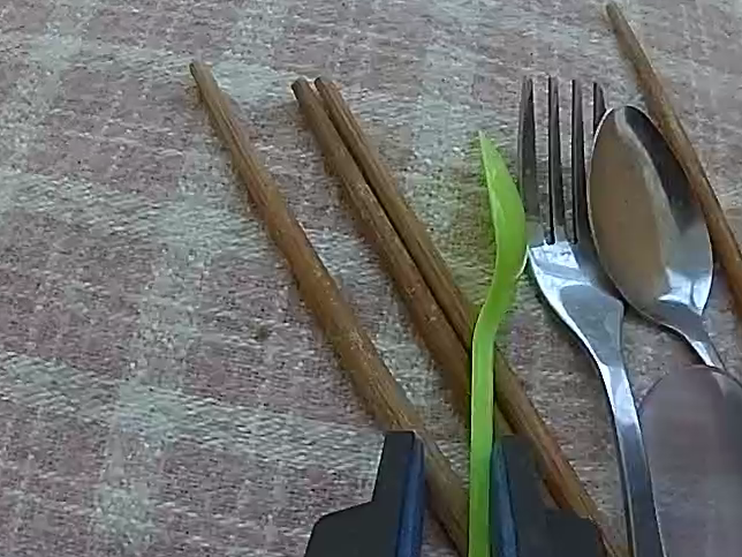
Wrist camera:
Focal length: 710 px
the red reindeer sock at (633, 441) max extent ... not in frame
pixel of the green plastic spoon ... (500, 286)
single wooden chopstick (x, y) ... (301, 264)
metal spoon (x, y) ... (650, 230)
metal fork position in the image ... (569, 264)
